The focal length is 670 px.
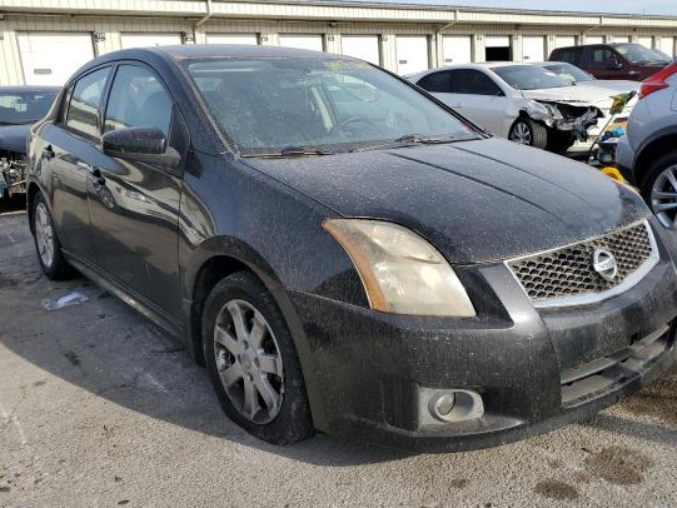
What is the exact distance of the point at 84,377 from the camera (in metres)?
3.40

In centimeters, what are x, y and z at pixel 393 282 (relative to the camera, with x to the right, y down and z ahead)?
(18, 9, 216)

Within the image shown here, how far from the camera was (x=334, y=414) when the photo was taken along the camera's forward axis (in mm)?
2298

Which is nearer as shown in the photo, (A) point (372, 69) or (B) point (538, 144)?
(A) point (372, 69)

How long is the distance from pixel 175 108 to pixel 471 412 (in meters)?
1.91

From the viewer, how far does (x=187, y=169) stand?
9.51 ft

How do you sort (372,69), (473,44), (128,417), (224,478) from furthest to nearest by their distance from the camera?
(473,44)
(372,69)
(128,417)
(224,478)

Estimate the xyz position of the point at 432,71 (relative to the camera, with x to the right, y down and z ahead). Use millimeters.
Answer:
(1675, -3249, 11819)

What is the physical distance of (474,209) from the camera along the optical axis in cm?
238

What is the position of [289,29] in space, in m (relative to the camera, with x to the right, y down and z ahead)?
(-1.57, -7.26, 21.51)

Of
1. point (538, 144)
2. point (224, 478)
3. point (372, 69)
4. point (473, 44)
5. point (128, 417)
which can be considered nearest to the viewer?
point (224, 478)

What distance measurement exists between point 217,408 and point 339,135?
4.51 ft

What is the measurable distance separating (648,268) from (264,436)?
1.61 metres

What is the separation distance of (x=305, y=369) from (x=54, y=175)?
2856mm

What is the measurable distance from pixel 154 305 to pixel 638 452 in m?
2.24

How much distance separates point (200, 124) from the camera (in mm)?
2942

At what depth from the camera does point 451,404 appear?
2179 millimetres

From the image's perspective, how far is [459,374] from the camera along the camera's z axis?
209 cm

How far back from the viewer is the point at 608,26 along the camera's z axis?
3026 cm

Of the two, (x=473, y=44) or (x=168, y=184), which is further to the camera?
(x=473, y=44)

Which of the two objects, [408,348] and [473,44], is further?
[473,44]

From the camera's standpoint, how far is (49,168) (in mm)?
4498

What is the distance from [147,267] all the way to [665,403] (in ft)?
7.95
